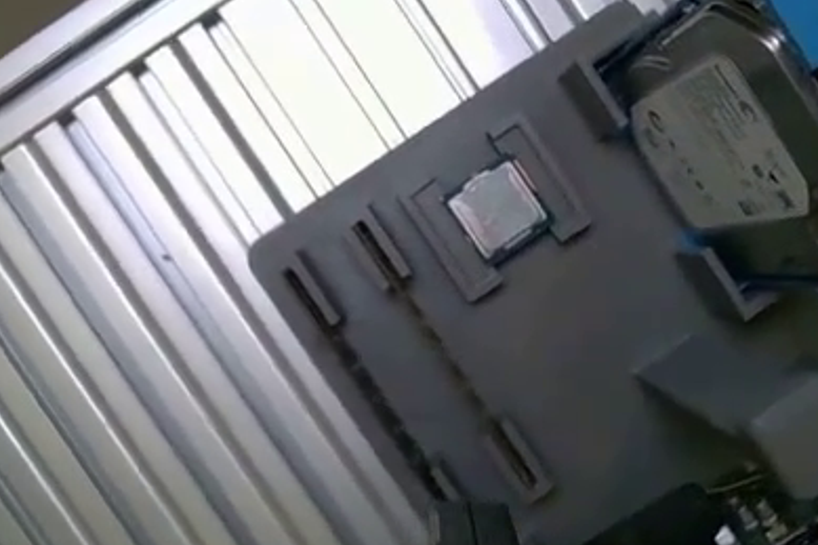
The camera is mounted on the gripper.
> Please work out how wide the small silver chip is. Round it.
around 3 centimetres
> Depth to the grey parts holder at column 484, row 287, please. Round it.
around 36 centimetres
